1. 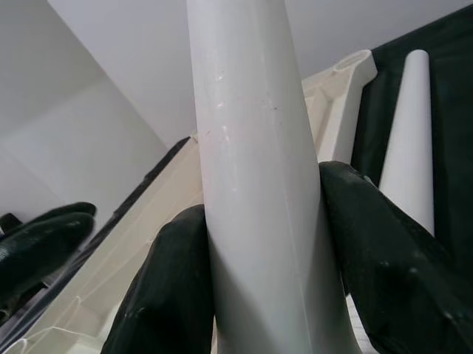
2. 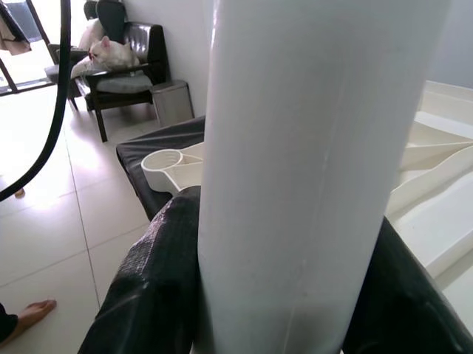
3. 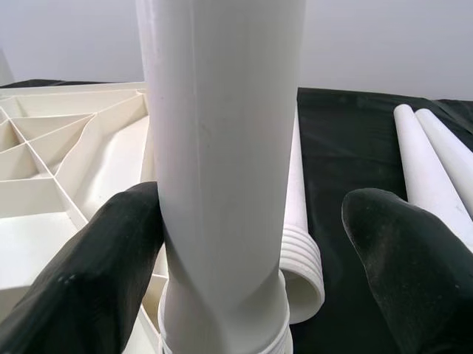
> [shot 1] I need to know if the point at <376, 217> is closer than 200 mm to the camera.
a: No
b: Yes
b
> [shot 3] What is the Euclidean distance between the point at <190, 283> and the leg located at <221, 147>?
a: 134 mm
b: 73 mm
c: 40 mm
c
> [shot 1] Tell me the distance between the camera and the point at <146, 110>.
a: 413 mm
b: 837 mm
b
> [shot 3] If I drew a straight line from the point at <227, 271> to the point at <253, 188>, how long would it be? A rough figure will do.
24 mm.
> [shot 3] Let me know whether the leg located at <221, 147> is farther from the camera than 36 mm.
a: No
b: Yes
b
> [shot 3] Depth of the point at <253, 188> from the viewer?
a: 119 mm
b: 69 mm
b
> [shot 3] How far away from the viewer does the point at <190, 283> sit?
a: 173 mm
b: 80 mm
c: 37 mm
b
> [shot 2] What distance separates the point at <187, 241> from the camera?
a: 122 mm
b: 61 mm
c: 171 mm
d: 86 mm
b
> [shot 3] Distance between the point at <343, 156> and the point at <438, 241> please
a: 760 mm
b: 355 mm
b
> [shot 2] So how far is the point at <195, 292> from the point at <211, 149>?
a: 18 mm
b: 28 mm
b
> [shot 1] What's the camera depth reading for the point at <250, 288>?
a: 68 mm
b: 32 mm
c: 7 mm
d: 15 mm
a
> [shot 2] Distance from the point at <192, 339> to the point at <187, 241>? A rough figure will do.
21 mm.
